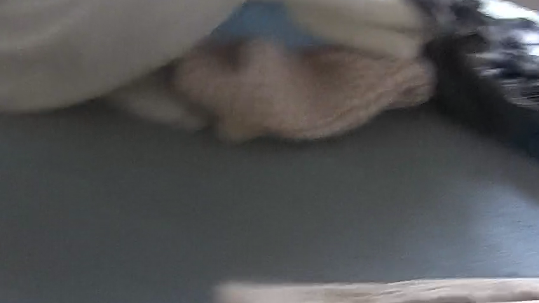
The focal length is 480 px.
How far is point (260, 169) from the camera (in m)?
0.325
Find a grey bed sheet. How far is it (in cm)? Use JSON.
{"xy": [25, 232], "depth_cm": 25.5}
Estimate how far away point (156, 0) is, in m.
0.319
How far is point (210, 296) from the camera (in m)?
0.250
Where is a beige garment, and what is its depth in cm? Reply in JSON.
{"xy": [258, 88], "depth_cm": 34.3}
